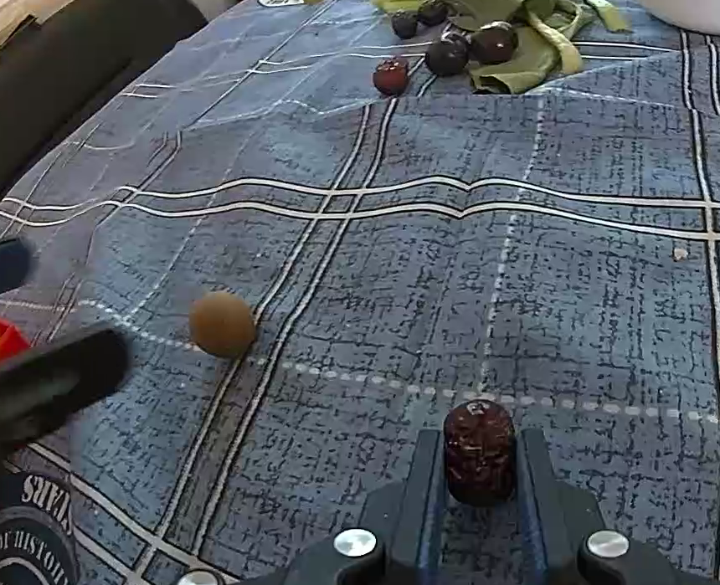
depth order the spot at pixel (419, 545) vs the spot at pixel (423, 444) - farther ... the spot at pixel (423, 444)
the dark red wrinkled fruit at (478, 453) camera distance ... 11 centimeters
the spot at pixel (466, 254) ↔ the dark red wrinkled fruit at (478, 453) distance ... 8 centimeters
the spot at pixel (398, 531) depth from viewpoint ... 8 centimeters
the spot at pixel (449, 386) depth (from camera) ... 14 centimeters
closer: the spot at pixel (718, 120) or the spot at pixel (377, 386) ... the spot at pixel (377, 386)
